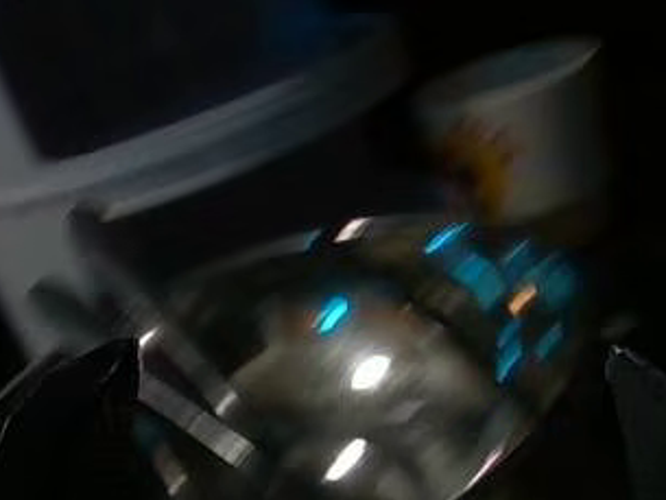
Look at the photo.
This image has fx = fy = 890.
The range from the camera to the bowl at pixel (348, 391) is 9.1 inches.
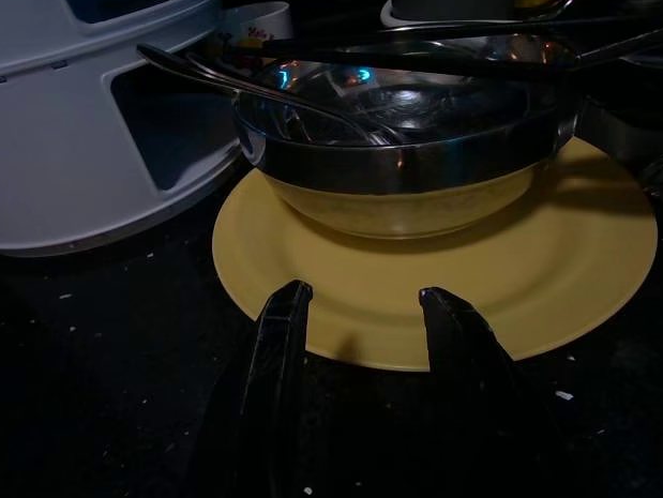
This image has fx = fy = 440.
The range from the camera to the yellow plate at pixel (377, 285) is 7.9 inches.
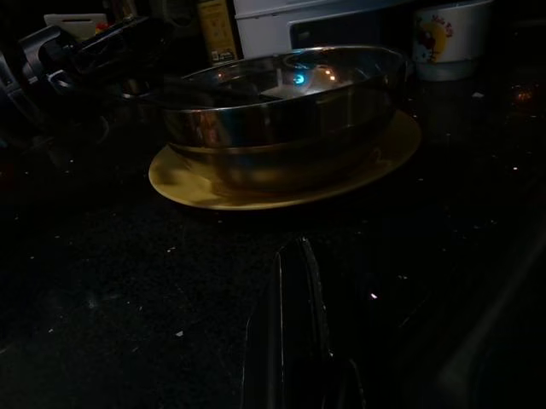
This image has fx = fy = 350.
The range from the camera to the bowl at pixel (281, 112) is 6.8 inches.
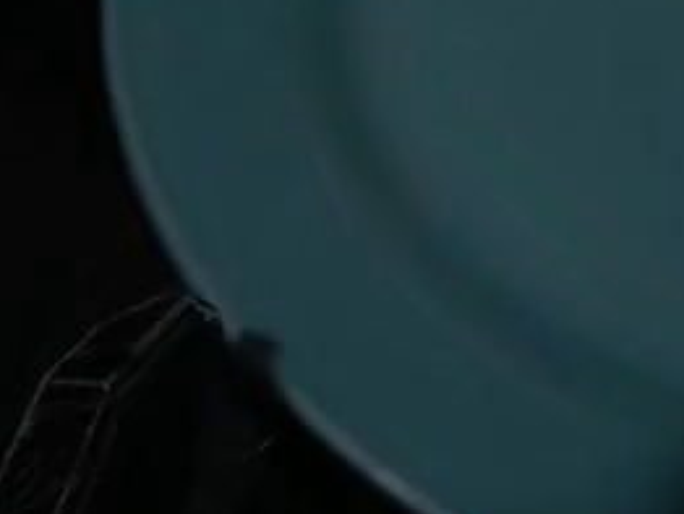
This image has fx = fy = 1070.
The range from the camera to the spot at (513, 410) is 4.7 inches.
